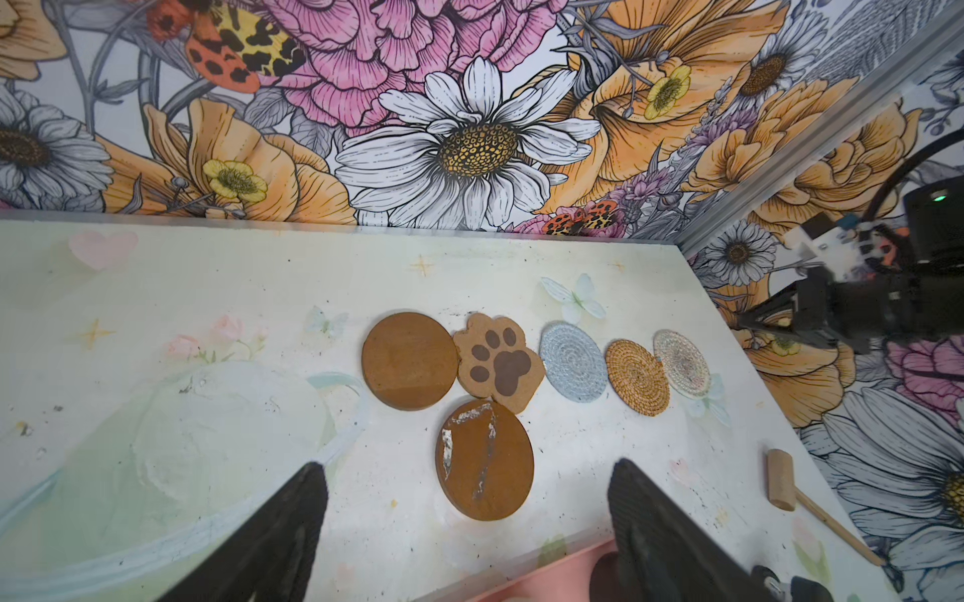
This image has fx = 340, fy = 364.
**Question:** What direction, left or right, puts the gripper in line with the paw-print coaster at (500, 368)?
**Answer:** Right.

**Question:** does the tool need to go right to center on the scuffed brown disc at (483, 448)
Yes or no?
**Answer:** Yes.

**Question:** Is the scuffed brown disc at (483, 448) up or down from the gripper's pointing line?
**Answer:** Down.

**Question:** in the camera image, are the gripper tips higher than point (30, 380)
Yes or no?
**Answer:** No.

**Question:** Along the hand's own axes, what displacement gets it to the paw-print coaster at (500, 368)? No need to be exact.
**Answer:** 0.04 meters right, 0.19 meters down, 0.28 meters forward.

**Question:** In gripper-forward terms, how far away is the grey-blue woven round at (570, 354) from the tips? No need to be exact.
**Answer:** Roughly 0.32 meters.

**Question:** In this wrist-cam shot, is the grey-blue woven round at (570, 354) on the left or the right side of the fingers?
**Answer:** Right.

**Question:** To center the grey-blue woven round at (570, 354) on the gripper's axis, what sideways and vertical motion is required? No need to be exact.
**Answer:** 0.15 meters right, 0.20 meters down.

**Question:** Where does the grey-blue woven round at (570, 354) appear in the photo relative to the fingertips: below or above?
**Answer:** Above.

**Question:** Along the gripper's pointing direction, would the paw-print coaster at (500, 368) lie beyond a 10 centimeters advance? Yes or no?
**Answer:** Yes.

